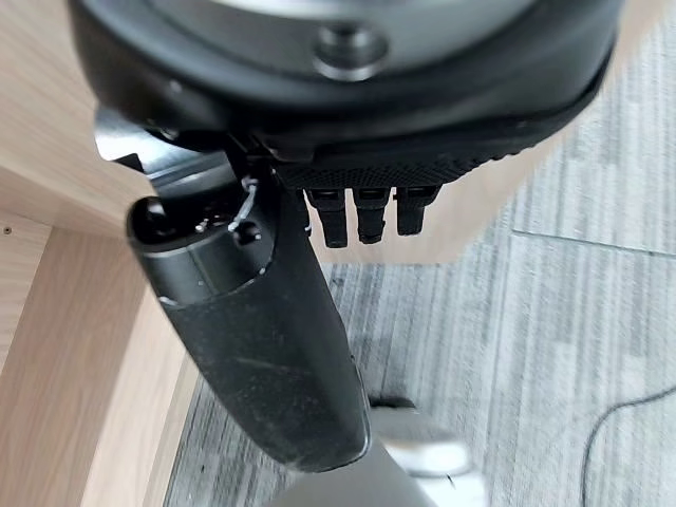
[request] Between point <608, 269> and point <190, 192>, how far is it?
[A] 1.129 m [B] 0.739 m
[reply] [B]
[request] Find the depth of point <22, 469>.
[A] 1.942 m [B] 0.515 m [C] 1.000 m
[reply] [B]
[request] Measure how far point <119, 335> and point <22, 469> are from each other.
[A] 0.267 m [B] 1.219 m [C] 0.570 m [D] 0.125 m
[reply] [A]
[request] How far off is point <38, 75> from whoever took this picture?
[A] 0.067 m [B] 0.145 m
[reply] [B]
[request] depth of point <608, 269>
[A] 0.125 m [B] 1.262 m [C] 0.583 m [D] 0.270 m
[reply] [C]
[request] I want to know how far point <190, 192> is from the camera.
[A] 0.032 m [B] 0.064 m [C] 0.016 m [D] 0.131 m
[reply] [B]
